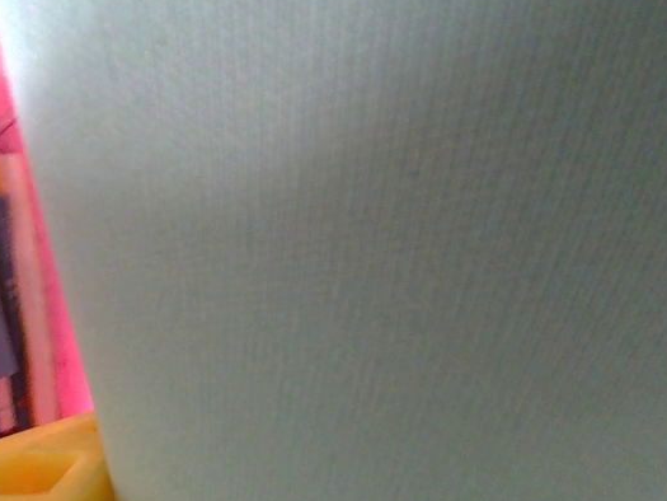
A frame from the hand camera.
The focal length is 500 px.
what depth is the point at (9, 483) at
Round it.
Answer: 0.07 m.
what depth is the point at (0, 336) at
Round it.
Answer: 0.33 m.
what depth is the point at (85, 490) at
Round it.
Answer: 0.06 m.
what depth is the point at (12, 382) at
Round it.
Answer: 0.34 m.
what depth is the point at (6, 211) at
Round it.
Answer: 0.32 m.
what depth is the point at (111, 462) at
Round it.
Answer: 0.07 m.
